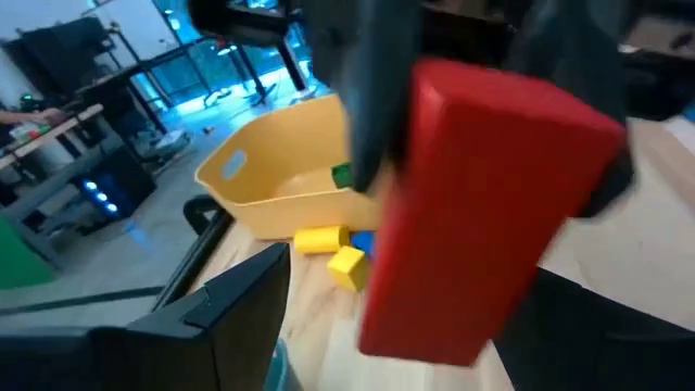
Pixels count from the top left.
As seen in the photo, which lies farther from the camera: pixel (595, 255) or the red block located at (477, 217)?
Pixel (595, 255) is the more distant one.
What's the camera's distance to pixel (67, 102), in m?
Its depth is about 3.443m.
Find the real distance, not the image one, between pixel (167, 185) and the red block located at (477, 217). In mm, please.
About 3982mm.
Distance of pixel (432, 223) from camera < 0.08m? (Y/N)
Y.
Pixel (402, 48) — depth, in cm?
I'd estimate 6.5cm.
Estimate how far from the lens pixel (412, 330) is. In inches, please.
Looks like 3.0in.
